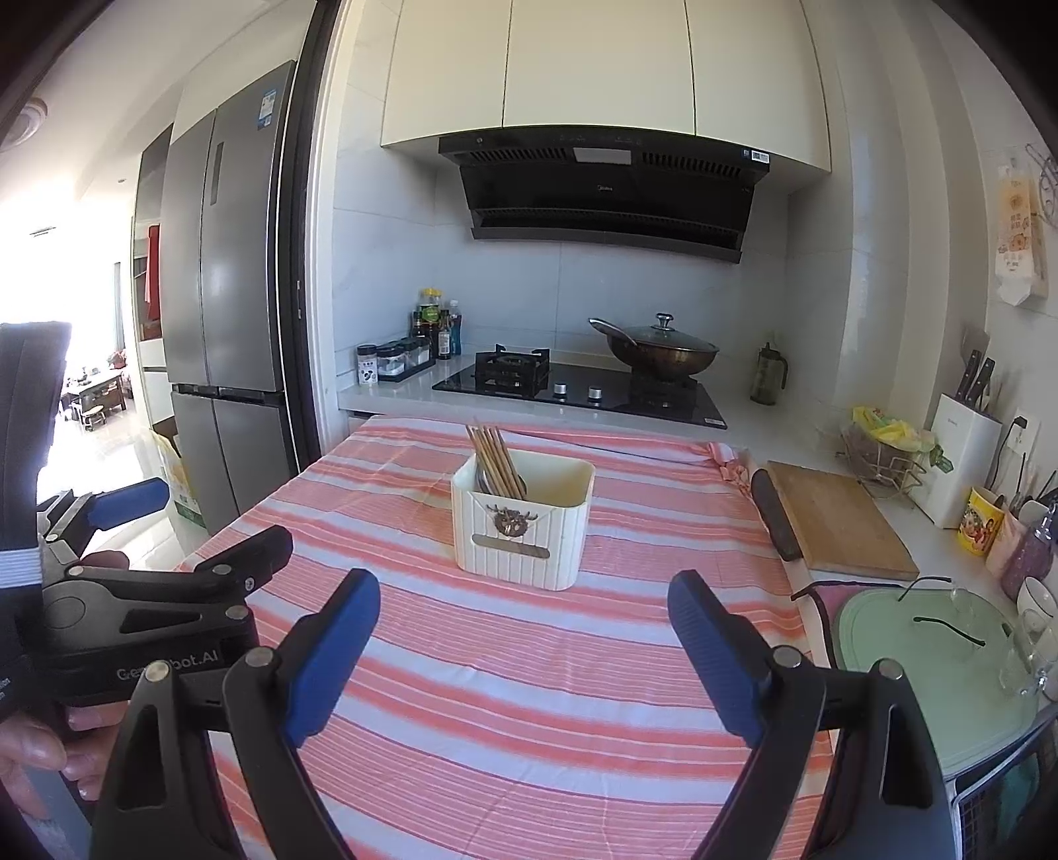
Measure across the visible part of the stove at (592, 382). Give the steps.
Real size ≈ 71.1 cm
Edge pixels: (468, 366), (711, 399)
Apparent size = √((711 − 468)² + (399 − 366)²) = 245 px
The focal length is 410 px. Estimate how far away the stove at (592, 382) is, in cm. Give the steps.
Distance from the camera = focal length × real size ÷ apparent size = 410 × 71.1 ÷ 245 = 119.0 cm
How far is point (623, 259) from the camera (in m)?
1.222
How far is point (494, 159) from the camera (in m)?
0.951
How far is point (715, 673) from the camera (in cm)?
8.4
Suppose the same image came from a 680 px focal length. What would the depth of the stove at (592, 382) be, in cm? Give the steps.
Distance from the camera = focal length × real size ÷ apparent size = 680 × 71.1 ÷ 245 = 197.3 cm
